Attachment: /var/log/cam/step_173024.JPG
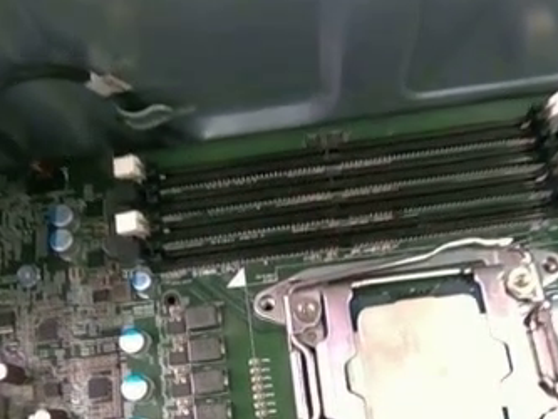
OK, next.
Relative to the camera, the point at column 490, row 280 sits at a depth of 21.6cm.
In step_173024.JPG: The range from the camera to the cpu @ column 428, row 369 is 20.6cm.
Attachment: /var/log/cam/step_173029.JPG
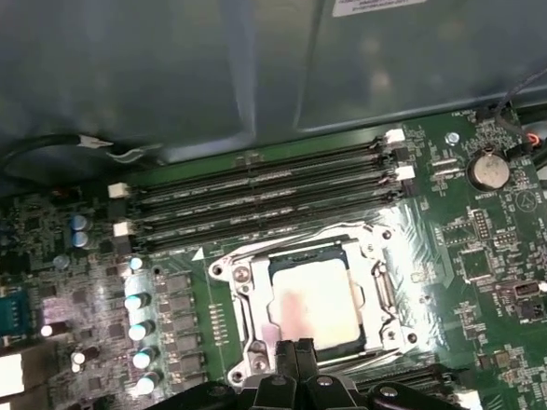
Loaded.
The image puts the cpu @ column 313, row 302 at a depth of 19.1cm.
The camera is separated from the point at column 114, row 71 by 12.1cm.
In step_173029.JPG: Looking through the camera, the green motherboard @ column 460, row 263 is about 20.4cm away.
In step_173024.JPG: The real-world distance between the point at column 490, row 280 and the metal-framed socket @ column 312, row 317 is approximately 5.9cm.
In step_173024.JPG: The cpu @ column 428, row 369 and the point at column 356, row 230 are 5.2cm apart.
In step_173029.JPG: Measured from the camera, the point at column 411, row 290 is 20.0cm away.
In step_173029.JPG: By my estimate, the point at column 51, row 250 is 20.0cm from the camera.
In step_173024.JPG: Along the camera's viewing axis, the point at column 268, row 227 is 23.2cm out.
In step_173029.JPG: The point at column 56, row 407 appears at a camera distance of 18.6cm.
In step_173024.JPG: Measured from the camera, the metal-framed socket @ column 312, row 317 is 21.6cm away.
